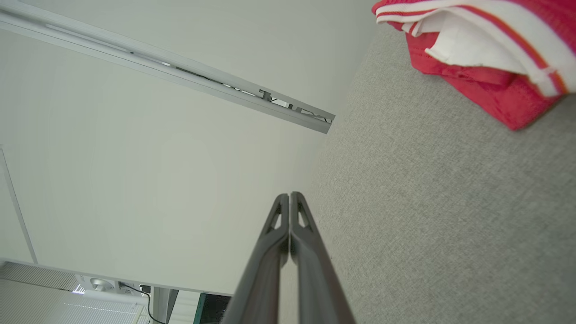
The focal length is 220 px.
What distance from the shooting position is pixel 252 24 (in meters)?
0.577

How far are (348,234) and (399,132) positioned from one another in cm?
11.8

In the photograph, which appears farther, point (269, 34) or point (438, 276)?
point (269, 34)

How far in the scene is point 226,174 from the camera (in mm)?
783

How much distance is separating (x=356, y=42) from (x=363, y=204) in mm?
555

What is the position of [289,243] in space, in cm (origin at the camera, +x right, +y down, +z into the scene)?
(0.1, 2.4, 8.3)

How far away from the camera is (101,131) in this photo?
0.622 m

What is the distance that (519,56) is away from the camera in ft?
0.383

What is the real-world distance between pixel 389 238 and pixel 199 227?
829 millimetres

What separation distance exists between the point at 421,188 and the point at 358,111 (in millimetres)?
174

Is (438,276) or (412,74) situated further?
(412,74)

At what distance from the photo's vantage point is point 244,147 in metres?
0.740

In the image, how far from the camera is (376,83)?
28.7 centimetres

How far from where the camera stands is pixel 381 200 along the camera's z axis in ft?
0.692

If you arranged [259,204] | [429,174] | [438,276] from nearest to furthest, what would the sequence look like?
[438,276] → [429,174] → [259,204]

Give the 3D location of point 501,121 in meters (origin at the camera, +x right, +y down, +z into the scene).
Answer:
(0.130, -0.035, 0.131)

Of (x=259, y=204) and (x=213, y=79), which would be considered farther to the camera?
(x=259, y=204)

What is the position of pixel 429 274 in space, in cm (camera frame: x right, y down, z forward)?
(9.7, 6.5, 15.0)

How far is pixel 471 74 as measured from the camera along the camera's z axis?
0.482 ft

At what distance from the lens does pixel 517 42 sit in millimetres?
117

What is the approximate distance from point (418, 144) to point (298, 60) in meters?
0.536

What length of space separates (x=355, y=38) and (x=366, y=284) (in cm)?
63.2

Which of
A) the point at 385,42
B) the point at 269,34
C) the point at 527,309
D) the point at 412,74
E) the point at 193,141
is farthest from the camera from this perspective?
the point at 193,141
